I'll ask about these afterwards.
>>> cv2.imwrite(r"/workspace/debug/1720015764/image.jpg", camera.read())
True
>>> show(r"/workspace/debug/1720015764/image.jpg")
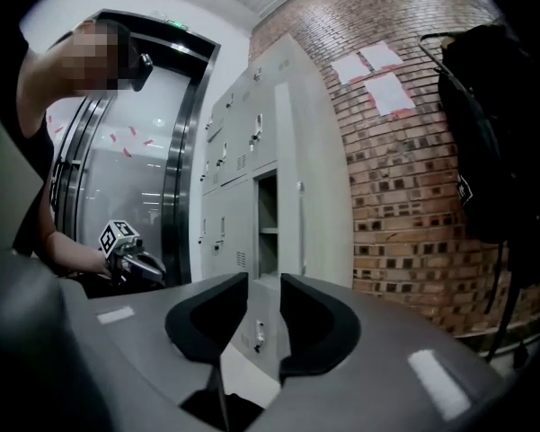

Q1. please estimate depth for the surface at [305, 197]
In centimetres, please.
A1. Somewhere near 40.8 centimetres.

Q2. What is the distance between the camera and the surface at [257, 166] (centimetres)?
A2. The depth is 54.0 centimetres.

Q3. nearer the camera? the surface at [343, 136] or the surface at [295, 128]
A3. It looks like the surface at [295, 128] is nearer.

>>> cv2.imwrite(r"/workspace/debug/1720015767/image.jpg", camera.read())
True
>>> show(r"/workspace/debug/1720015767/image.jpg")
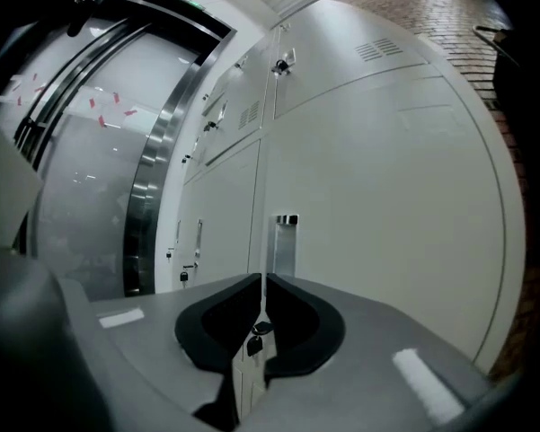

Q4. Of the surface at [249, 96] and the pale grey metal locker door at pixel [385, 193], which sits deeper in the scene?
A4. The surface at [249, 96] is deeper.

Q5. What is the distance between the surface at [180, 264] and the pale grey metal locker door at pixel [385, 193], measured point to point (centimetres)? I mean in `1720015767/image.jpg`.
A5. Looks like 63.8 centimetres.

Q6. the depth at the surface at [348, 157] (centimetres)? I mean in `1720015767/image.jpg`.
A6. The surface at [348, 157] sits about 13.6 centimetres away.

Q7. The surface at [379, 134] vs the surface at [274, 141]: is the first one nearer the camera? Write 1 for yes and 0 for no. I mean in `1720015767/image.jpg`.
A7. 1

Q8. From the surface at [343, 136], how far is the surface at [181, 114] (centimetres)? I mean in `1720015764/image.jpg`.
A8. Looks like 139.2 centimetres.

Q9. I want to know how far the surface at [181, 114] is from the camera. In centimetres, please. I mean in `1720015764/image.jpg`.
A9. Its depth is about 96.2 centimetres.

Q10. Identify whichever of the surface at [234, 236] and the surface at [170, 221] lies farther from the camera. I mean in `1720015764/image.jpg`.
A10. Looks like the surface at [170, 221].

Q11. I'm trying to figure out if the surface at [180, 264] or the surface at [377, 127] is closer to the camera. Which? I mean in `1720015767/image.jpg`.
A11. I'd say the surface at [377, 127].

